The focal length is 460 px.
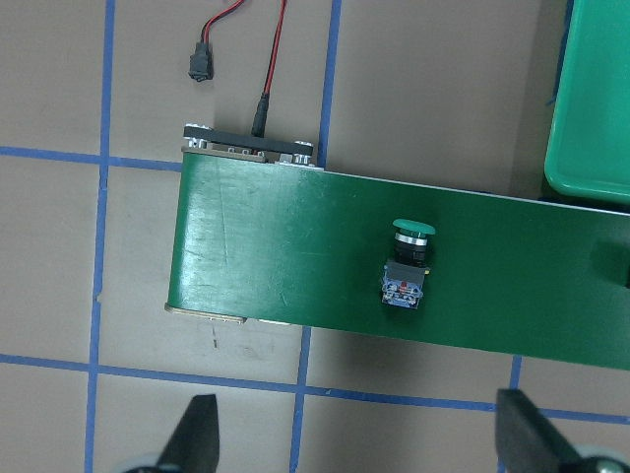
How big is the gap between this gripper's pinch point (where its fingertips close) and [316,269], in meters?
0.276

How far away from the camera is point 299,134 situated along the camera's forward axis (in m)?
0.494

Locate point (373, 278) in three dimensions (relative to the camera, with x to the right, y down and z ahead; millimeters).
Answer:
(53, 38, 434)

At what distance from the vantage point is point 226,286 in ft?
1.437

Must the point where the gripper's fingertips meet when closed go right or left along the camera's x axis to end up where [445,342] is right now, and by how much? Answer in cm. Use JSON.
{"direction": "right", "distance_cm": 11.0}

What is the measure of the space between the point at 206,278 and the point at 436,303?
0.221 m

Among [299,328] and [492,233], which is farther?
[299,328]

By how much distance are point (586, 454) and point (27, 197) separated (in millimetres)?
697

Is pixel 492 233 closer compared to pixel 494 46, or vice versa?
pixel 492 233

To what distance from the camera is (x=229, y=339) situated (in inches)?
20.38

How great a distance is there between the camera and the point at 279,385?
52.1 centimetres

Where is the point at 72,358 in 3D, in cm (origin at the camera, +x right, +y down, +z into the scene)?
(-28.2, 13.7, 52.3)

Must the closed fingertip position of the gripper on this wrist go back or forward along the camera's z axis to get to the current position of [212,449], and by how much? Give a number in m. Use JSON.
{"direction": "back", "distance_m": 0.021}

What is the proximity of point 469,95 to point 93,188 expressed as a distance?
0.422 metres

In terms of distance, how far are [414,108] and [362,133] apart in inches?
2.42

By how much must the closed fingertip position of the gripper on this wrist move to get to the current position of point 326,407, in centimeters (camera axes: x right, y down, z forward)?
(-0.3, 13.6, 36.3)

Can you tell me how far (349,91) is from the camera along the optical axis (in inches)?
19.27

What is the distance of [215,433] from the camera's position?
14.3cm

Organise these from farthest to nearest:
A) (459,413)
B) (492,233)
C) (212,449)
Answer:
(459,413) > (492,233) > (212,449)

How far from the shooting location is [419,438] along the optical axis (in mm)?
524

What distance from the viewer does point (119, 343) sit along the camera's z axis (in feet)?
1.708

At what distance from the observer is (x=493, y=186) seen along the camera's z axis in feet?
1.629

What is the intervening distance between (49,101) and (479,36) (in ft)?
1.538

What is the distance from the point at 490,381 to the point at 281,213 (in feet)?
1.011

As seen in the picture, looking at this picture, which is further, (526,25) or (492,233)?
(526,25)

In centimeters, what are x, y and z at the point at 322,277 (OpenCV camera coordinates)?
(0.5, 3.7, 43.5)

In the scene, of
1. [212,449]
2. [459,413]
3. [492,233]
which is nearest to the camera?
[212,449]
